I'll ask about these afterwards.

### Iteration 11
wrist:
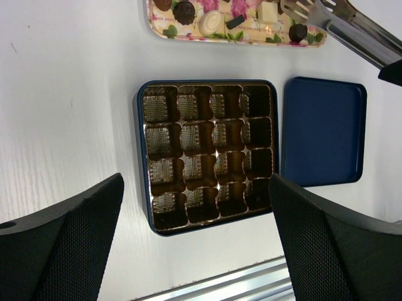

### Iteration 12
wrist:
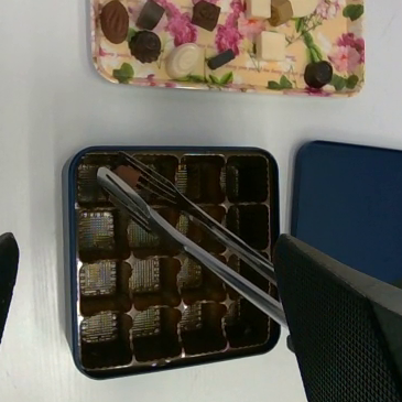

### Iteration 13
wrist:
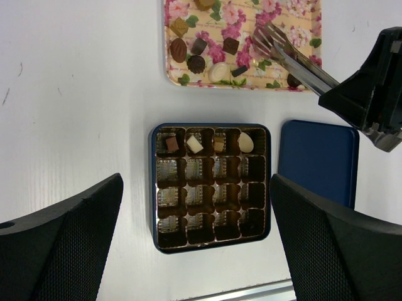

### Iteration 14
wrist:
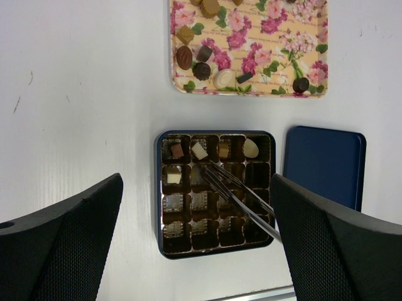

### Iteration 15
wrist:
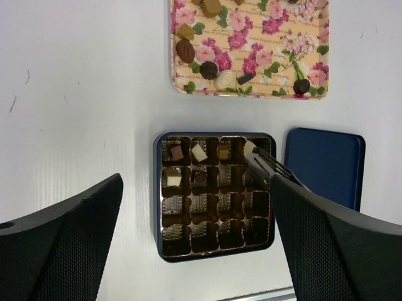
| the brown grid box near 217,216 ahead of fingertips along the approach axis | 8.1cm |
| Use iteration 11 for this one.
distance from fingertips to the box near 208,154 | 17.3cm |
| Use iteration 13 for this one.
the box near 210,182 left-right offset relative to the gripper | 1.9cm to the right |
